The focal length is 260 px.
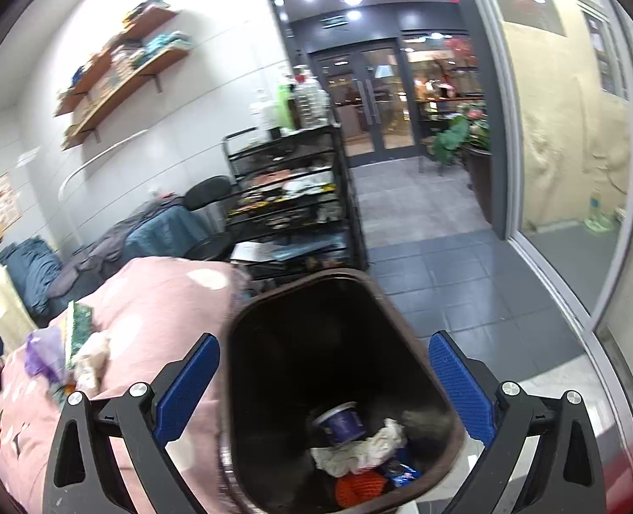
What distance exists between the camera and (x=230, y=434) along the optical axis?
0.629 ft

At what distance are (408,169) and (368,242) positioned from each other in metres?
2.019

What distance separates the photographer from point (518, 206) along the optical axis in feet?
3.625

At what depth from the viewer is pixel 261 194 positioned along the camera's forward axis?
67.3cm

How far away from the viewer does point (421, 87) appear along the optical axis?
3.236 metres

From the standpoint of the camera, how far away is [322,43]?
3.122m

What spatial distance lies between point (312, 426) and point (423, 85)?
14.602 feet

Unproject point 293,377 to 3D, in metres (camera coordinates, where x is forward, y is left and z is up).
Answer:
(0.419, 0.042, -0.208)

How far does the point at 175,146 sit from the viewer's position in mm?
1240

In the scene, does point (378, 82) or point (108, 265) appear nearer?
point (108, 265)

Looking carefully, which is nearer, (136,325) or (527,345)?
(136,325)

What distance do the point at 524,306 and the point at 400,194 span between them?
1960mm

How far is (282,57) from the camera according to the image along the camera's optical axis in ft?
3.128

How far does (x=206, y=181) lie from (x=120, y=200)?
2.845 feet

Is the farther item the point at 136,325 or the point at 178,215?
the point at 178,215

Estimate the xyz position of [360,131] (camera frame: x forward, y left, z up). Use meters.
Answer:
(3.911, -0.705, 2.068)

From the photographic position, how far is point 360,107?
368.8 cm

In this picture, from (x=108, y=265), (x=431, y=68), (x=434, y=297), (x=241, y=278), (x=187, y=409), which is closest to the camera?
(x=187, y=409)

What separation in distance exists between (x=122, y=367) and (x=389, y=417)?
449 mm

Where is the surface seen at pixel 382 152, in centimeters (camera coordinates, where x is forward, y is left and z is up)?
(396.9, -107.9, 173.8)

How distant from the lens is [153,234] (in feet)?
3.321

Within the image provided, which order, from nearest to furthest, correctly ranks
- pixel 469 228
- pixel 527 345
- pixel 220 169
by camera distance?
pixel 527 345 < pixel 220 169 < pixel 469 228

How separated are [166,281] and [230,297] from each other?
0.363ft
